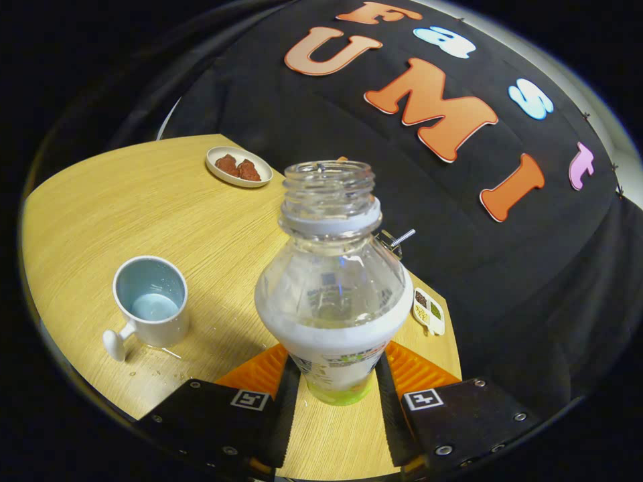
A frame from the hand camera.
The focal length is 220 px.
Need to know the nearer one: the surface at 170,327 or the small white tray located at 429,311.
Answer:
It looks like the surface at 170,327 is nearer.
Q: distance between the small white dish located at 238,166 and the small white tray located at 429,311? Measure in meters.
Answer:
Around 0.715 m, point to point.
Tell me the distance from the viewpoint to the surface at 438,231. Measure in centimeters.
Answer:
It's roughly 62.6 cm from the lens.
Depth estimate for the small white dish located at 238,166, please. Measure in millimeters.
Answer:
Close to 574 mm.
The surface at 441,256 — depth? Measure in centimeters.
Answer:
Looks like 65.6 cm.
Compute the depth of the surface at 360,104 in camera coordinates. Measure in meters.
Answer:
The surface at 360,104 sits about 0.530 m away.
